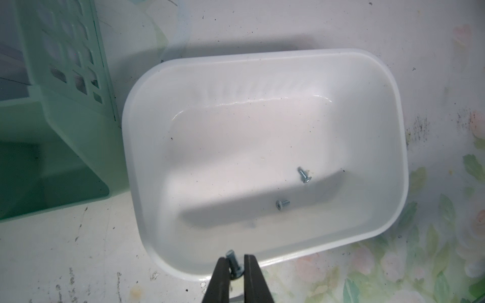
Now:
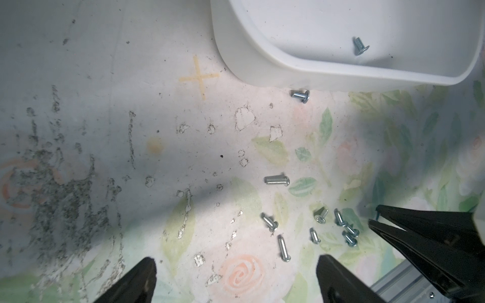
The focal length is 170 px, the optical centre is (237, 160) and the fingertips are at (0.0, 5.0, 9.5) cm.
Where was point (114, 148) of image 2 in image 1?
[108, 299]
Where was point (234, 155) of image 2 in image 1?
[197, 287]
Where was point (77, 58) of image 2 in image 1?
[83, 247]
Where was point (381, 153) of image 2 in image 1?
[348, 255]
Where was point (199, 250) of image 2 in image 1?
out of view
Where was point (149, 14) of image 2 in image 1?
[126, 205]
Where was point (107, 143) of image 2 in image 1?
[103, 297]
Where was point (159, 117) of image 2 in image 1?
[137, 272]
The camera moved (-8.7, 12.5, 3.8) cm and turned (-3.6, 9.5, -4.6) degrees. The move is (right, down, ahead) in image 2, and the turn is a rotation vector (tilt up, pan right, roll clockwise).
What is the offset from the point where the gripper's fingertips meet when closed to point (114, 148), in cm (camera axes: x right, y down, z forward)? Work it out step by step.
Match in image 1: (108, 299)
Lens distortion: small, but non-square pixels can throw off triangulation
Depth ≈ 12.6 cm
Right of the camera = (x - centre x) × depth / focal length = (114 - 237) × 12.6 / 170 = -9.1 cm
Down from the camera = (y - centre y) × depth / focal length = (148 - 160) × 12.6 / 170 = -0.9 cm
Offset = (right, down, depth) - fingertips = (-9.1, -0.9, 12.6) - (0.0, 5.0, 9.5) = (-9.1, -5.9, 3.1) cm
Between the fingers? no
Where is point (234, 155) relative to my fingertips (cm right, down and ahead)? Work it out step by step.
Match in image 1: (197, 287)
Lens distortion: small, but non-square pixels can throw off triangulation
Depth ≈ 15.7 cm
Right of the camera = (x - centre x) × depth / focal length = (234 - 237) × 15.7 / 170 = -0.3 cm
Down from the camera = (y - centre y) × depth / focal length = (155 - 160) × 15.7 / 170 = -0.5 cm
Offset = (right, down, depth) - fingertips = (-0.3, -0.5, 15.7) - (0.0, 5.0, 9.5) = (-0.3, -5.5, 6.2) cm
Between the fingers? no
